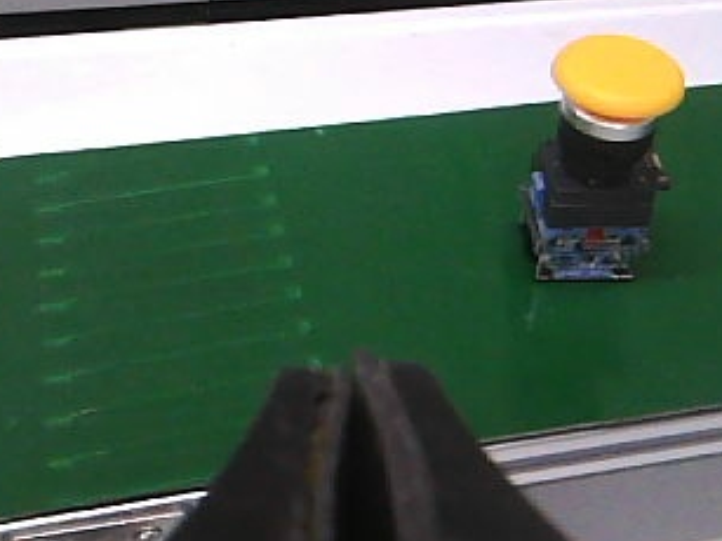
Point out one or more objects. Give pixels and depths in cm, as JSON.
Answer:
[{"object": "yellow button", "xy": [610, 161], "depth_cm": 33.9}]

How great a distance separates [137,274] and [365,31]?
0.269 meters

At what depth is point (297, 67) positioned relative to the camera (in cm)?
56.6

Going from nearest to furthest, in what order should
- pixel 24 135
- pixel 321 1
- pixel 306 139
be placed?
1. pixel 306 139
2. pixel 24 135
3. pixel 321 1

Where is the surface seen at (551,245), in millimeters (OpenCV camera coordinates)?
(59, -8, 361)

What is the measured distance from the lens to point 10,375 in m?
0.336

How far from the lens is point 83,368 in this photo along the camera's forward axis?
0.339 metres

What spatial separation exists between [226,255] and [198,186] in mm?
34

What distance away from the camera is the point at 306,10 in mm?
611

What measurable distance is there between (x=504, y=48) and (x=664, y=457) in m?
0.293

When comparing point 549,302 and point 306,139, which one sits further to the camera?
point 306,139

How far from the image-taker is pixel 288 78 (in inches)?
22.03

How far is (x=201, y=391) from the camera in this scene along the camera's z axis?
33.6 cm

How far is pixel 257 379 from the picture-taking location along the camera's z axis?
1.120 feet

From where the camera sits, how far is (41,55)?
562 millimetres

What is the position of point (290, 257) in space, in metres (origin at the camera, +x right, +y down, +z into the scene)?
(-0.023, -0.004, 0.377)

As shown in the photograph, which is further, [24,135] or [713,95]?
[24,135]

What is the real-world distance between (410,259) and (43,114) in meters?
0.233
